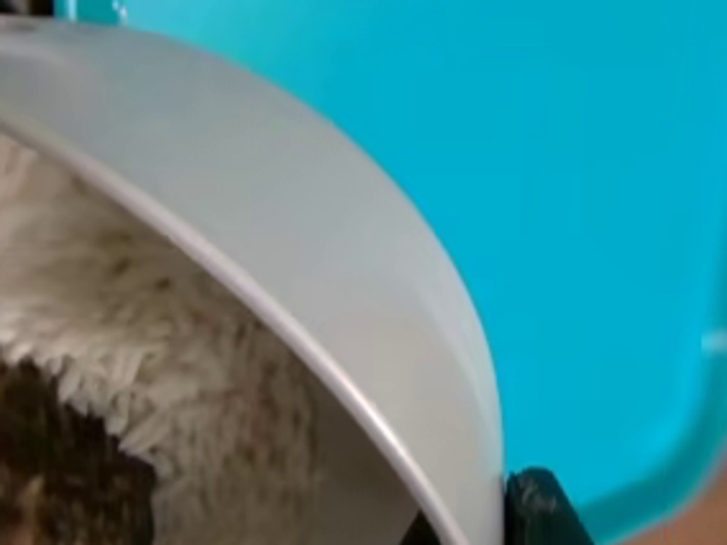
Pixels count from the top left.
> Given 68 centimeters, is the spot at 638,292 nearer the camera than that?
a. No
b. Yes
b. Yes
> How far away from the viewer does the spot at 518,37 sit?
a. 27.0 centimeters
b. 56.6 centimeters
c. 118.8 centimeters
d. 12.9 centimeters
a. 27.0 centimeters
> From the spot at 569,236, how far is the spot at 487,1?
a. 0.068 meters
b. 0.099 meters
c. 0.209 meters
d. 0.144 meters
b. 0.099 meters
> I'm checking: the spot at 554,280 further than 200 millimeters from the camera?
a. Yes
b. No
a. Yes
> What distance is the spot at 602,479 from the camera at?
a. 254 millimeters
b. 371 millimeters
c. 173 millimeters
b. 371 millimeters
